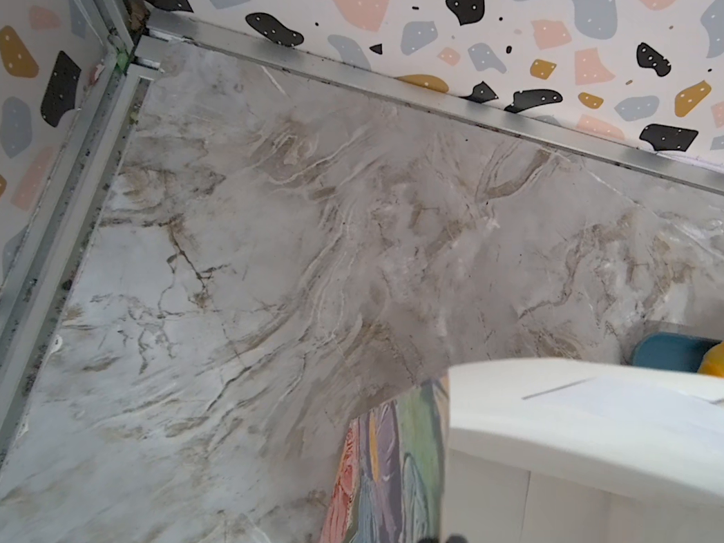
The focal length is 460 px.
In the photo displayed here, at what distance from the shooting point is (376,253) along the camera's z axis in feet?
1.253

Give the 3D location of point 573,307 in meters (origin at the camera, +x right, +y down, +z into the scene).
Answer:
(0.185, 0.030, 0.379)

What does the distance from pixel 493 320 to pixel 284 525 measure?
0.680 ft

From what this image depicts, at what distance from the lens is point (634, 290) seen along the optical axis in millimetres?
389

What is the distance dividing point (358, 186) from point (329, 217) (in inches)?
1.49

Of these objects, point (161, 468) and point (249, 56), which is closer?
point (161, 468)

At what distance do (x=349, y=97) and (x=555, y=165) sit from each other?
200 mm

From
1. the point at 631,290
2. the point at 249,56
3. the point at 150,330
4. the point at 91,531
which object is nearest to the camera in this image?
the point at 91,531

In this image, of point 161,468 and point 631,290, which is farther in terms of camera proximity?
point 631,290

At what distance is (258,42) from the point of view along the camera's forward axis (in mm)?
459

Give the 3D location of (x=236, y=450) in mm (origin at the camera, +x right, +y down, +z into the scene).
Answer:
(-82, 114, 326)

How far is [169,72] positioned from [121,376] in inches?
9.18

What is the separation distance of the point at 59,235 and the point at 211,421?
18.9 cm

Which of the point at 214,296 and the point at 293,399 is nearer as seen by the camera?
the point at 293,399

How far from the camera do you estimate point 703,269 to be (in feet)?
1.318

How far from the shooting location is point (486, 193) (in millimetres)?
411

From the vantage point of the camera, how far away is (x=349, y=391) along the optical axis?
343 mm

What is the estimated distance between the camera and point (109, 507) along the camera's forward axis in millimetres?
311

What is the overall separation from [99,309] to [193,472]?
0.406 ft

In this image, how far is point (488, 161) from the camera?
0.422m

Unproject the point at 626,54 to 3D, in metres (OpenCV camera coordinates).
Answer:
(0.231, -0.176, 0.384)

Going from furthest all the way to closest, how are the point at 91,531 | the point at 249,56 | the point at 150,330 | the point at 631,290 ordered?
the point at 249,56
the point at 631,290
the point at 150,330
the point at 91,531

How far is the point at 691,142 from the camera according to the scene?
44.8 cm
